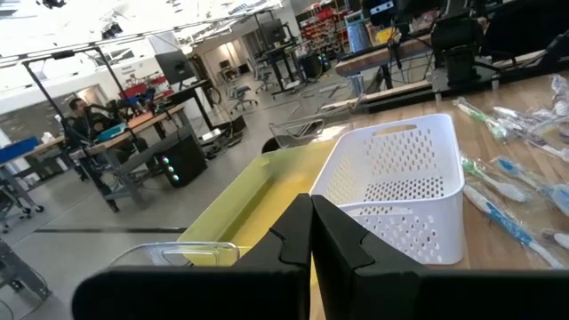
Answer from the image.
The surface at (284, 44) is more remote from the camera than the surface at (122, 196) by 6 ft.
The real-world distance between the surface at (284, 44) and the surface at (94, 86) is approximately 11 ft.
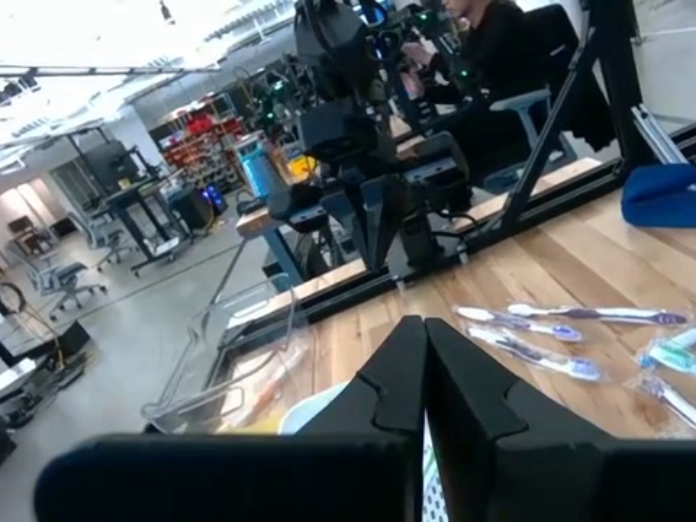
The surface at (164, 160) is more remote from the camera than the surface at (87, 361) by 5 ft.
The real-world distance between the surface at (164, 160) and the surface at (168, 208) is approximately 2 ft.
